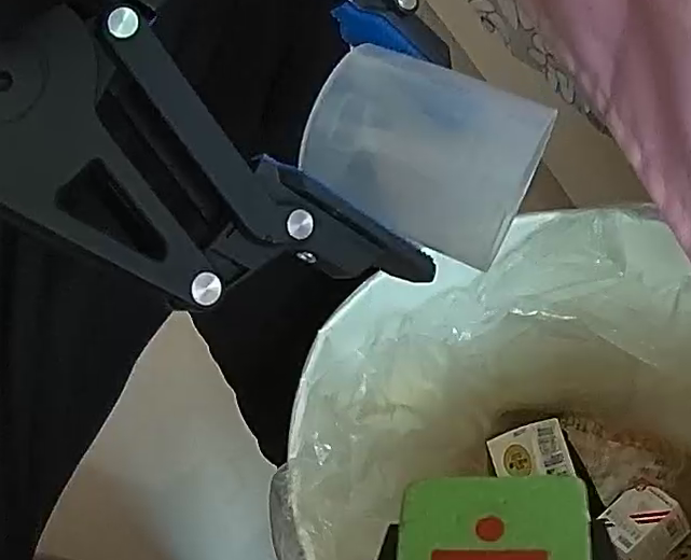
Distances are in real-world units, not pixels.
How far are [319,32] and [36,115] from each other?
0.709ft

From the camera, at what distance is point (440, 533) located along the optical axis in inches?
3.60

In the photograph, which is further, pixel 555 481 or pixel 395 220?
pixel 395 220

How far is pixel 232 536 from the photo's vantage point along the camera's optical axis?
595 millimetres

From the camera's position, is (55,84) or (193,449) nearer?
(55,84)

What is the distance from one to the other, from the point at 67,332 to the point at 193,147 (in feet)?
0.54

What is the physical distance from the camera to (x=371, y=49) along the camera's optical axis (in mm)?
168

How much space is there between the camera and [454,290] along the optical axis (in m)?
0.34

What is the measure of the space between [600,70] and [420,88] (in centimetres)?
6.2

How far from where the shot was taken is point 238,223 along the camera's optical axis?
0.15m

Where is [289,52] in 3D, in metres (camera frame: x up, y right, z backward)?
(0.107, -0.030, -0.300)

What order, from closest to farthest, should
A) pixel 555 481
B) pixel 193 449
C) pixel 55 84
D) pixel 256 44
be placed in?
pixel 555 481 → pixel 55 84 → pixel 256 44 → pixel 193 449

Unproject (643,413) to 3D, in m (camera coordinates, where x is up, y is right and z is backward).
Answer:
(-0.094, 0.214, -0.438)

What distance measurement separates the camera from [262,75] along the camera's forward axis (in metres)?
0.29

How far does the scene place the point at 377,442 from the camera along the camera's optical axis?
14.25 inches

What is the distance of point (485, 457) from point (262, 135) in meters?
0.31

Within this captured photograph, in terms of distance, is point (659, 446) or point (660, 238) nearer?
point (660, 238)

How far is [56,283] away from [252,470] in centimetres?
41.1

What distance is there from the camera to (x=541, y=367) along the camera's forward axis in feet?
1.40

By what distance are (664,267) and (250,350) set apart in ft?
0.81

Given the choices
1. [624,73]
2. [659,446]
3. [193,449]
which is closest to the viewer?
[624,73]

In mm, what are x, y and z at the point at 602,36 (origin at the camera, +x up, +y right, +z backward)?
(73, 70, -172)

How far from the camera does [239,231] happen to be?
148 mm
